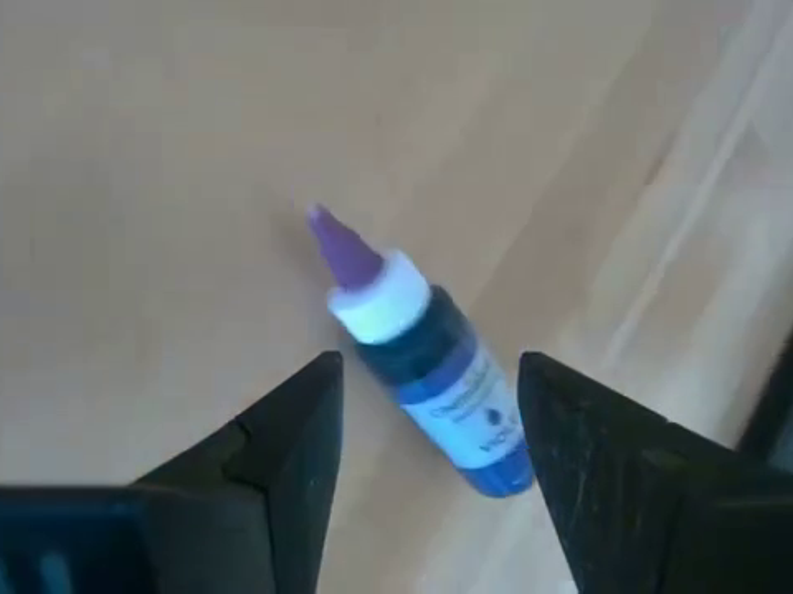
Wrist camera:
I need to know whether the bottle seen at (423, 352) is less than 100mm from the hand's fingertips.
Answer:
yes
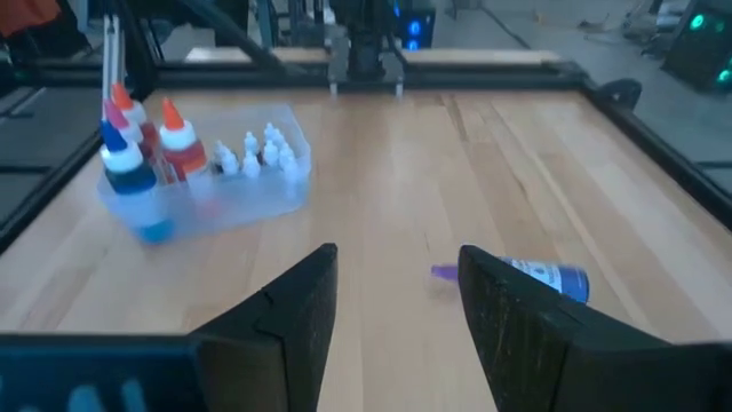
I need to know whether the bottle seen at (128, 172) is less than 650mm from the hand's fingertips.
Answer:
yes
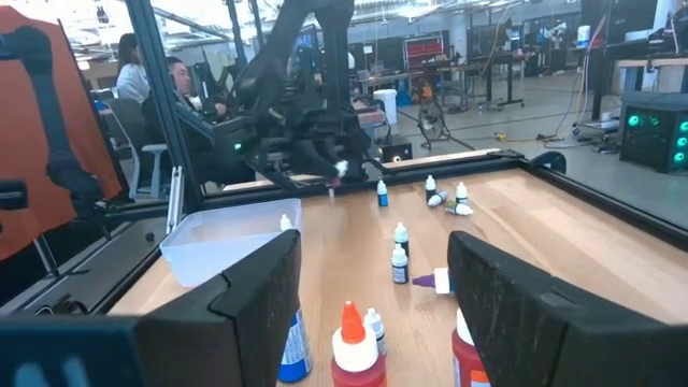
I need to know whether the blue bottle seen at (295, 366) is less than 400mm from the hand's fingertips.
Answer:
yes
